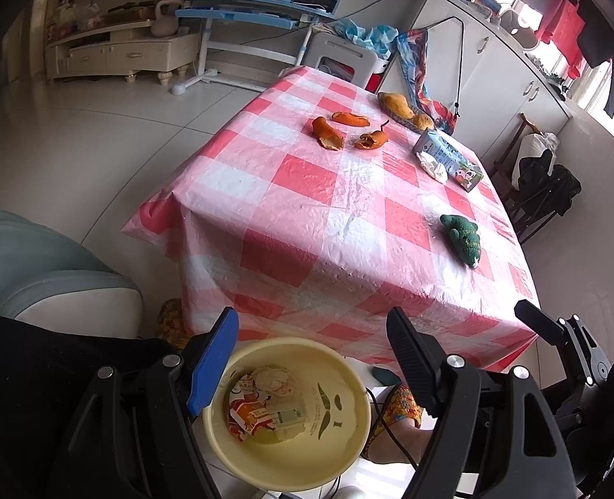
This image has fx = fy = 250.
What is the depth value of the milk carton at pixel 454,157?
32.2 cm
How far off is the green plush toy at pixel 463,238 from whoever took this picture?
22.7 cm
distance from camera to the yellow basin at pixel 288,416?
39.4 cm
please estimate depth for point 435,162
32.4 cm
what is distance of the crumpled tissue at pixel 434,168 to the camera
32.3 cm
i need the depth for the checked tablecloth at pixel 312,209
20.3 cm
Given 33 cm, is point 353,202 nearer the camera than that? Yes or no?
yes
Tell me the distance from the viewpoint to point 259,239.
17.9 cm
